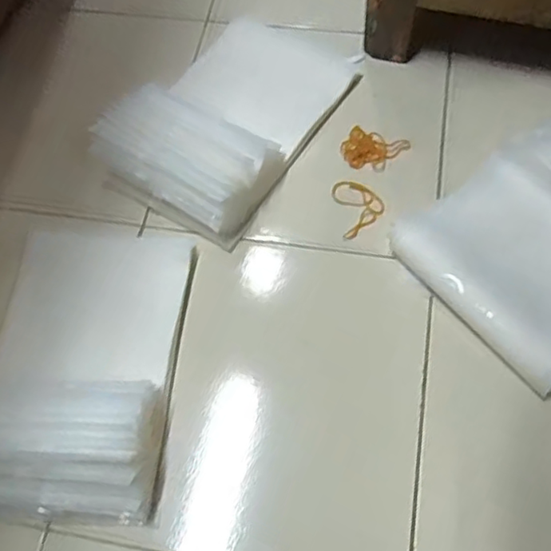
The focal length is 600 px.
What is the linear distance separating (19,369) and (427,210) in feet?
1.369

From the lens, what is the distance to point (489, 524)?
492 mm

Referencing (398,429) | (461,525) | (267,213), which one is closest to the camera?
(461,525)

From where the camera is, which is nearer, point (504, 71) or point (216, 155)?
point (216, 155)

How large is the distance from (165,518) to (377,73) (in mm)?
522

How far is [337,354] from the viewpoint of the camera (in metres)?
0.588

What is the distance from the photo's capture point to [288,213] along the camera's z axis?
61.7cm

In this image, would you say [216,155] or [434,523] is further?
[216,155]

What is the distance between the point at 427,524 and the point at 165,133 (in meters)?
0.435

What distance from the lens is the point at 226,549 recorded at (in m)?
0.493

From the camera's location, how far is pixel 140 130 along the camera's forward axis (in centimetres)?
61.4

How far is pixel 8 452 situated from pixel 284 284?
0.284 m

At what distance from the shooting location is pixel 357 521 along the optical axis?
1.692 feet

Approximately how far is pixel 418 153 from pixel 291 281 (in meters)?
0.199

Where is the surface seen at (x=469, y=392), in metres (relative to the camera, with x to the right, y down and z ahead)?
(0.172, 0.103, 0.531)

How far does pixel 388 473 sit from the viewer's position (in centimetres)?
54.0

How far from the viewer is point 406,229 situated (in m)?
0.600

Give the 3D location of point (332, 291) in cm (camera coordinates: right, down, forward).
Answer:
(5.7, 1.6, 60.1)

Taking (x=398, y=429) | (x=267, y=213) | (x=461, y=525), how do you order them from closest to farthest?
(x=461, y=525) → (x=398, y=429) → (x=267, y=213)

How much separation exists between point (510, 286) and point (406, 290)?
96mm

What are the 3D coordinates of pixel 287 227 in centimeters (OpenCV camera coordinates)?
(1.3, -4.8, 60.9)

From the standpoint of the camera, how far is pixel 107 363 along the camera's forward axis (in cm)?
54.9
